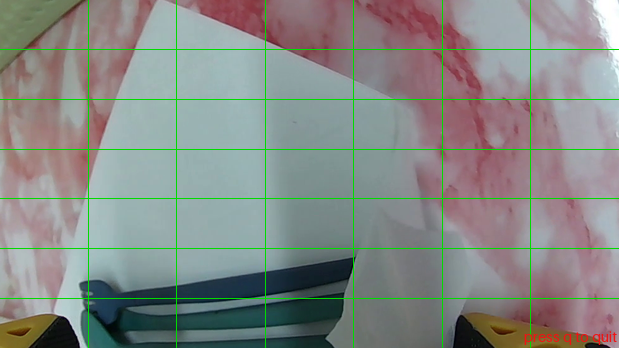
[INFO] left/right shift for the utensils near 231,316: Left 3 mm
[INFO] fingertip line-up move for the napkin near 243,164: Right 3 mm, up 4 mm
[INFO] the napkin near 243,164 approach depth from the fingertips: 70 mm
